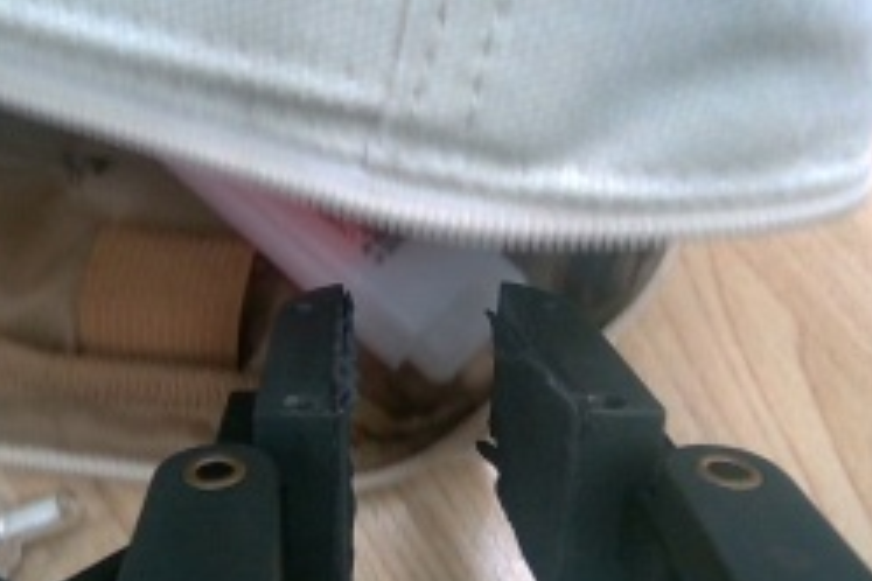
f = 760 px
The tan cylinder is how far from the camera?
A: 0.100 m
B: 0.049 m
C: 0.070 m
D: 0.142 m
A

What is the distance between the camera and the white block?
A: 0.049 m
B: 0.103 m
B

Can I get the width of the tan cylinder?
0.017 m

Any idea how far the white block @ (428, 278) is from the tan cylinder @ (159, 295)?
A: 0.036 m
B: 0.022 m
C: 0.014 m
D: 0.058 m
A

